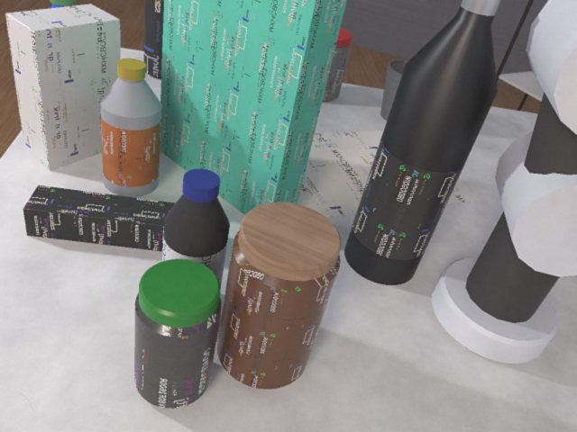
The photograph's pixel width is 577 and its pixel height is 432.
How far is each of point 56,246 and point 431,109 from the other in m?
0.40

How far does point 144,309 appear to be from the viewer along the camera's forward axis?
36.5cm

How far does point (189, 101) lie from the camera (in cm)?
63.9

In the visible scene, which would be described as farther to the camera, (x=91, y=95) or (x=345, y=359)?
(x=91, y=95)

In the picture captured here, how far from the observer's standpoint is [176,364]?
0.39m

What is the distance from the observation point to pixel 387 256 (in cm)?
56.7

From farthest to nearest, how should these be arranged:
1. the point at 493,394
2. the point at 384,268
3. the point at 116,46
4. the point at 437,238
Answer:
1. the point at 437,238
2. the point at 116,46
3. the point at 384,268
4. the point at 493,394

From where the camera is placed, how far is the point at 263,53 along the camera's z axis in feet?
1.74

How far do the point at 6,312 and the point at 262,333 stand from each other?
0.796 ft

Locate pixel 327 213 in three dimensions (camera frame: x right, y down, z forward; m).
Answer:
(0.051, -0.003, 0.680)

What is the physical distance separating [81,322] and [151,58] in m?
0.55

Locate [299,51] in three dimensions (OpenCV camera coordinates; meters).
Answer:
(0.011, -0.157, 0.497)

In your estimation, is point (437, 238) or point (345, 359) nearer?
point (345, 359)

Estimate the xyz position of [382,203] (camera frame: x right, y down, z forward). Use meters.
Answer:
(0.097, -0.013, 0.538)

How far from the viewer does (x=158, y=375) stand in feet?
1.29

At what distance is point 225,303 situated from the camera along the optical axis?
1.405 feet

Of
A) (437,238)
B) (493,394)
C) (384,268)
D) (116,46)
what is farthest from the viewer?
(437,238)

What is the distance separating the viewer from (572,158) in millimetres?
420

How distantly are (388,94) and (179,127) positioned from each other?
0.41 meters

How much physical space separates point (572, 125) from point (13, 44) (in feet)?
1.86

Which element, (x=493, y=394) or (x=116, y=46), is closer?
(x=493, y=394)

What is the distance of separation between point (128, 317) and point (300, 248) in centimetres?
20.5

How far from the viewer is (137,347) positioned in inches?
15.55
